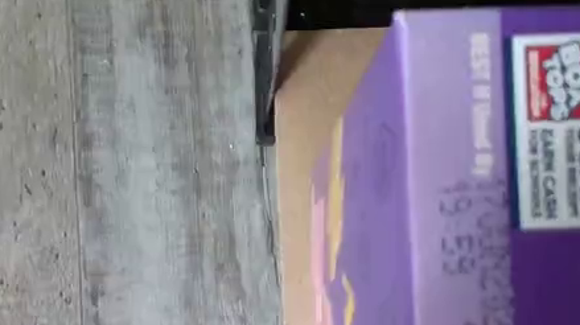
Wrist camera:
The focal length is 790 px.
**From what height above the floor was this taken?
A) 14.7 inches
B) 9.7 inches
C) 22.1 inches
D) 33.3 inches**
A

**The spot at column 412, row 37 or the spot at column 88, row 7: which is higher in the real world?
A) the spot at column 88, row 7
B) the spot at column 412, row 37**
B

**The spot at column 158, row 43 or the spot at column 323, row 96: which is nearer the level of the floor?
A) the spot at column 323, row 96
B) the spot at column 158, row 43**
B

